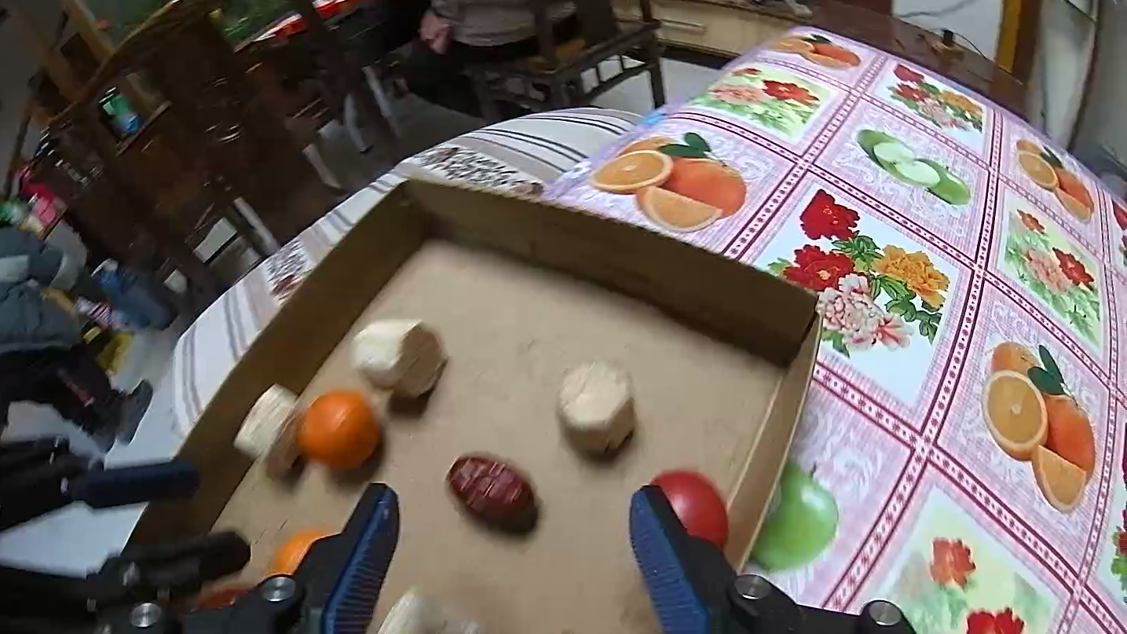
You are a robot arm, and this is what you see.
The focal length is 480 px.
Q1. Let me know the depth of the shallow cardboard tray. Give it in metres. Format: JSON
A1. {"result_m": 0.220}

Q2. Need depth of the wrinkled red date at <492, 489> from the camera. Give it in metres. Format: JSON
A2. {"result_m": 0.159}

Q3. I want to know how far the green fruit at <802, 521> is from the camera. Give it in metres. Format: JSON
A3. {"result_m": 0.145}

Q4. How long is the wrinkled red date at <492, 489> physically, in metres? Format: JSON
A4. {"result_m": 0.033}

